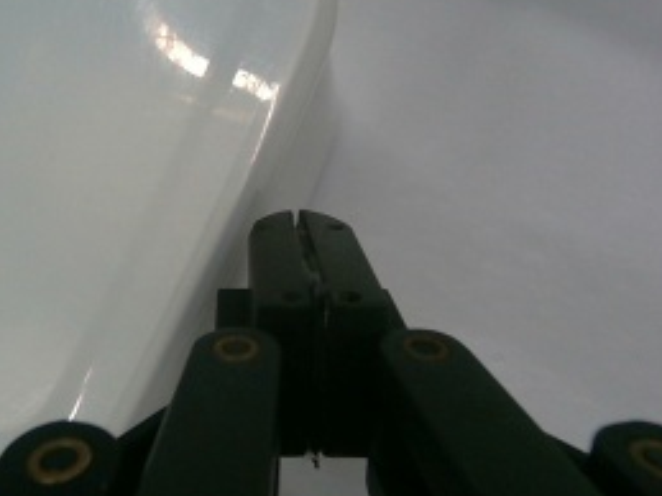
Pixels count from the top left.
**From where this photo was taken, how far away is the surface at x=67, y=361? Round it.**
It's 15cm away.

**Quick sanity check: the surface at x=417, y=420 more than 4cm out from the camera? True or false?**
true

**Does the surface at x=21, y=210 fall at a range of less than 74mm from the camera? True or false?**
false

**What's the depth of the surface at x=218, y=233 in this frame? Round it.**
Approximately 15cm.

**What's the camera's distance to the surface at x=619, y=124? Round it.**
Maybe 15cm.

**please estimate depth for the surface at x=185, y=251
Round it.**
I'd say 15cm.

